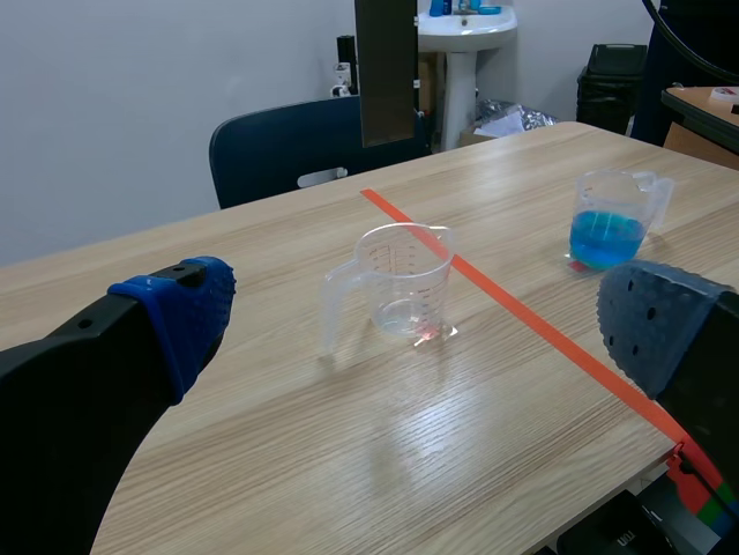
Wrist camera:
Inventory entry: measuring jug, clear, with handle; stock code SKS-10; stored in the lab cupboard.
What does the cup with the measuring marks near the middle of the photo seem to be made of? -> Clear plastic
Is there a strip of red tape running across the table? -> Yes, a strip of red tape runs across the table.
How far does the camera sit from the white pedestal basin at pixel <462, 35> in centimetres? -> 230.3
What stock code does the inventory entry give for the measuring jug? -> The stock code for the measuring jug is SKS-10.
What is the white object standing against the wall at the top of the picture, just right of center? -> A pedestal sink
